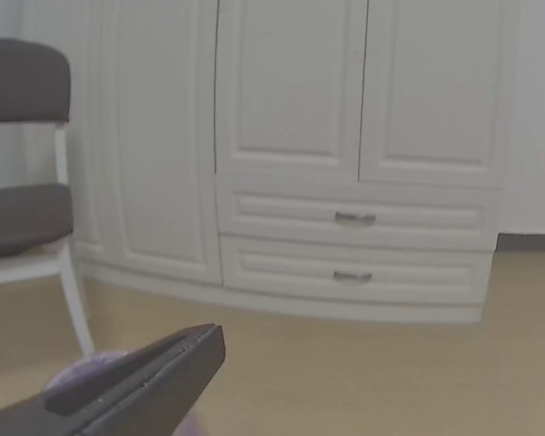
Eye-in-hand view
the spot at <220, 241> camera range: 1101 mm
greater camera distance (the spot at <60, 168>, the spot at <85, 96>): The spot at <85, 96>
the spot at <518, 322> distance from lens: 943 mm
